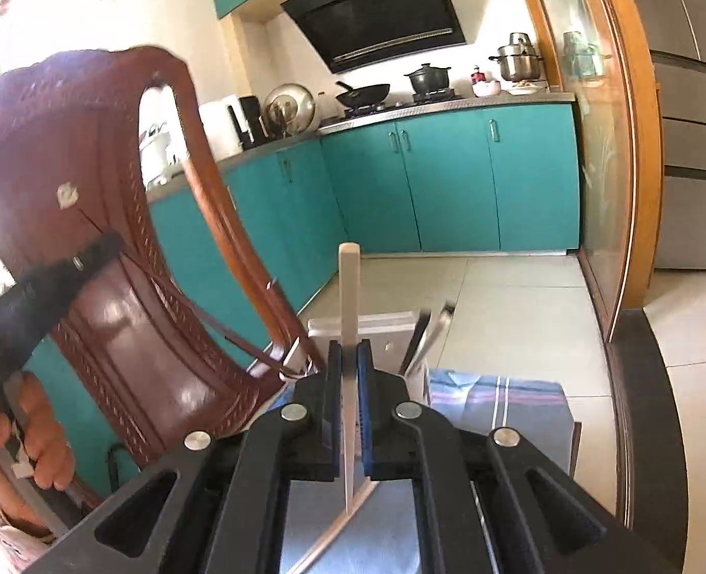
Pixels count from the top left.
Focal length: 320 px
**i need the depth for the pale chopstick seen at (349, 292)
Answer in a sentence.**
The distance from the camera to the pale chopstick seen at (349, 292) is 4.1 inches.

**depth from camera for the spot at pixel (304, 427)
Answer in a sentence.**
The camera sees the spot at pixel (304, 427) at a depth of 3.0 inches.

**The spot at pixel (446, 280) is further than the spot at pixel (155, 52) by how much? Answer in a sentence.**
Measured from the camera, the spot at pixel (446, 280) sits behind the spot at pixel (155, 52) by 46.4 inches.

